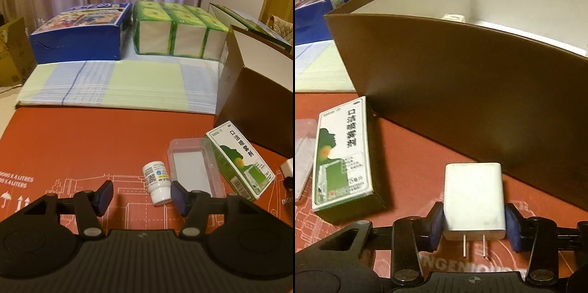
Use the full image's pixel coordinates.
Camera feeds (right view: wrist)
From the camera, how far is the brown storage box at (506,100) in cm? 12.1 cm.
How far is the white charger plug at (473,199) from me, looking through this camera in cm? 13.1 cm.
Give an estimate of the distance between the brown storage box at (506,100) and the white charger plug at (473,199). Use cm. 5.9 cm.
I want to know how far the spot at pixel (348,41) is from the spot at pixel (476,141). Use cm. 13.4 cm.
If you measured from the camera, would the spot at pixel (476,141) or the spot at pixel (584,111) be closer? The spot at pixel (584,111).
